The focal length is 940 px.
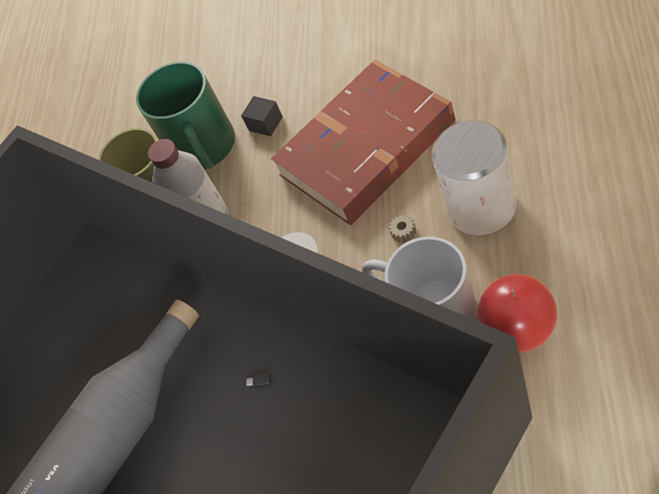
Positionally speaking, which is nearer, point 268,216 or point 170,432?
point 170,432

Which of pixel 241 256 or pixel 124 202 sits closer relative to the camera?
pixel 241 256

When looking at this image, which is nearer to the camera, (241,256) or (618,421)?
(618,421)

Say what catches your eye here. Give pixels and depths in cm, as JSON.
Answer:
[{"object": "can", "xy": [474, 177], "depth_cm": 91.0}, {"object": "bottle", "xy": [106, 417], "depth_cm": 91.4}, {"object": "book", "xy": [363, 140], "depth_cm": 106.7}, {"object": "block", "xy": [262, 116], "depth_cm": 113.2}]

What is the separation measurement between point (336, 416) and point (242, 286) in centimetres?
17.8

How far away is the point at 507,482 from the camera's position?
0.855 meters

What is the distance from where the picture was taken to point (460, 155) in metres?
0.925

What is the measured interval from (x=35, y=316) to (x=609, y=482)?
65.9cm

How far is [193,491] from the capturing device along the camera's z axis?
926mm

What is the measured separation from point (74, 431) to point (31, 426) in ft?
0.431

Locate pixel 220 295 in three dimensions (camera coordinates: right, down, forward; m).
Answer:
(-0.121, 0.053, 1.042)

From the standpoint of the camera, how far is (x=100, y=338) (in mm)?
1053

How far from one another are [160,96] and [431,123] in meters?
0.333

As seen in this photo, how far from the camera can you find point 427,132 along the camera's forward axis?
106.1cm

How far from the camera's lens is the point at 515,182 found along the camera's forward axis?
1024 millimetres

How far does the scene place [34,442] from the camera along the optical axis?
3.291 ft

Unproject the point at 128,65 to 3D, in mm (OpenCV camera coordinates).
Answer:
(-275, -249, 1287)

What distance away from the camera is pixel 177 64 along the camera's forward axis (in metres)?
1.114
